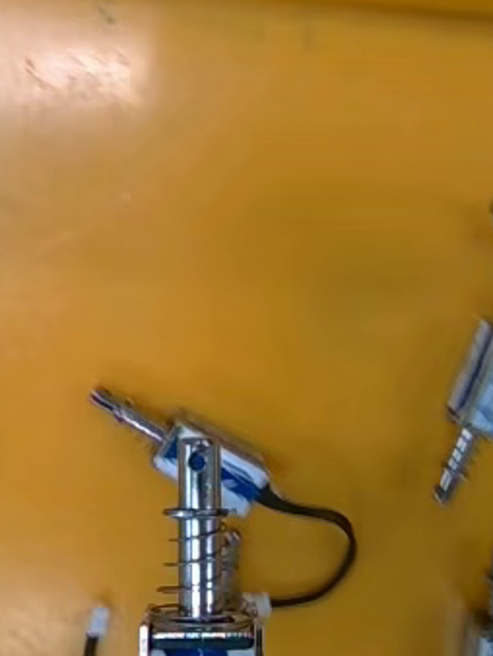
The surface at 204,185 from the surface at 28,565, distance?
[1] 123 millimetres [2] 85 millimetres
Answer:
1
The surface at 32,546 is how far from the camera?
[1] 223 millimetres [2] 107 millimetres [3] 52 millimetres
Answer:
1
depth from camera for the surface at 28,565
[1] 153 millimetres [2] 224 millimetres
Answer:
2
